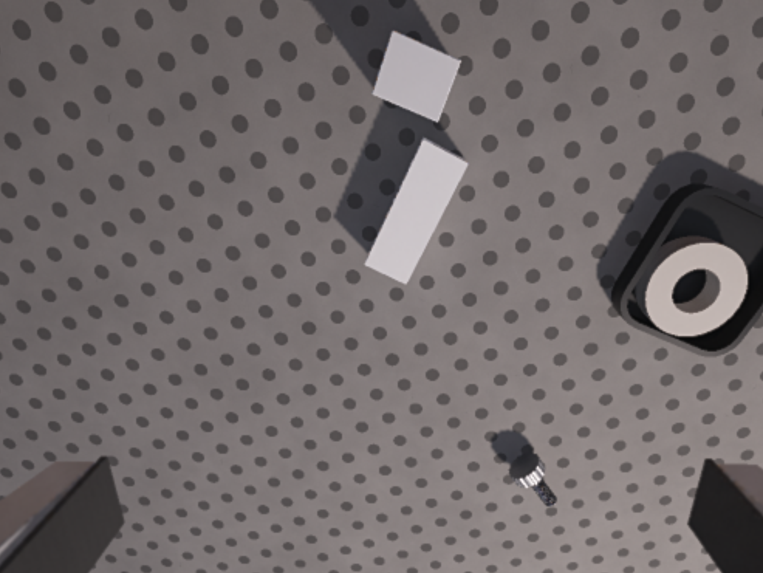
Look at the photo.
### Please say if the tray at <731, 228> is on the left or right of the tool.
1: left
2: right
2

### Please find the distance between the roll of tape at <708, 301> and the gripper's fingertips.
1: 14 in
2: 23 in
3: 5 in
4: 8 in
1

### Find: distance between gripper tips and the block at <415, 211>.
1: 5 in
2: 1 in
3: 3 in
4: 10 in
4

